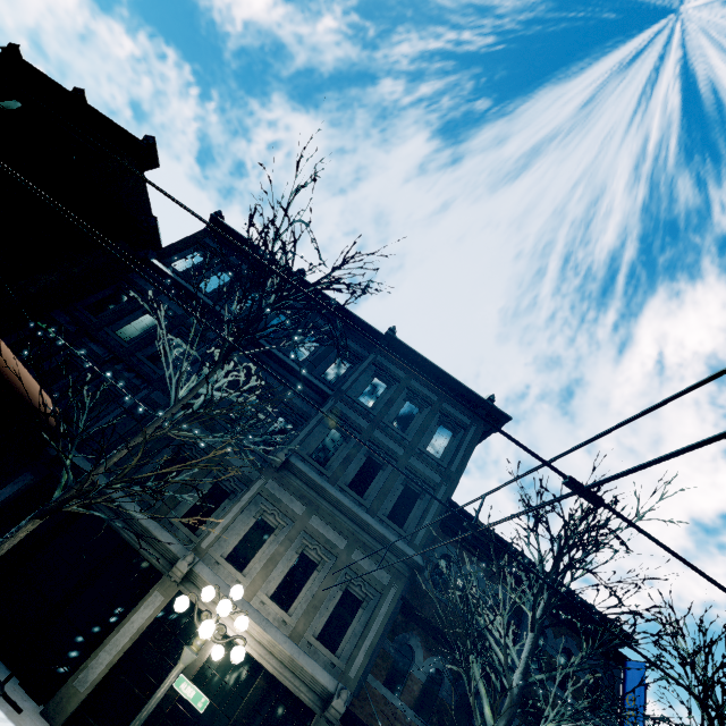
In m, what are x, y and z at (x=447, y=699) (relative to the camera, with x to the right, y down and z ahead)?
(2.28, 9.08, 9.80)

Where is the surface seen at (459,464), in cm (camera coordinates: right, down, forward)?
(361, 378, 1351)

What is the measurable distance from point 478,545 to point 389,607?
376cm

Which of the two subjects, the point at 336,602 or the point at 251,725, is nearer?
the point at 251,725

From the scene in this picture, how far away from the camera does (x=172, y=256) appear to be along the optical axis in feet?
52.6

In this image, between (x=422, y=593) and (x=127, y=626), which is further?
(x=422, y=593)

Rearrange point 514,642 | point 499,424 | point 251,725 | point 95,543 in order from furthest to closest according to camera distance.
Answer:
1. point 499,424
2. point 514,642
3. point 95,543
4. point 251,725

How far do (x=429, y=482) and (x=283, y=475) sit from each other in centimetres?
509

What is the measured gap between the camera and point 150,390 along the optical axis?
12195 millimetres

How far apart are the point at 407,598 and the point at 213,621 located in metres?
7.09

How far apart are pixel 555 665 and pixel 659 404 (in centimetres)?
1315

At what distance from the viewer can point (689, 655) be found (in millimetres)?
8328

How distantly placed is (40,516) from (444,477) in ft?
36.0

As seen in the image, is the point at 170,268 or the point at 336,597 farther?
the point at 170,268

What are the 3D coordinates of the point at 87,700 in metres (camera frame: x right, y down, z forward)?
(-5.98, 7.34, 7.89)

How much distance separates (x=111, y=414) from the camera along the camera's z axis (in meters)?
11.4

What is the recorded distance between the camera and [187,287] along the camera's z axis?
14.8m

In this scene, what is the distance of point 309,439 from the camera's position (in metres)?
12.6

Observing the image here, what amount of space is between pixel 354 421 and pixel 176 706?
8529mm

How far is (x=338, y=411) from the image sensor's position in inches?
527

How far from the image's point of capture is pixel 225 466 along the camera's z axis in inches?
453

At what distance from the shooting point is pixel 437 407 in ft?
48.2

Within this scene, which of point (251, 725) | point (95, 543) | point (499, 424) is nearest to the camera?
point (251, 725)
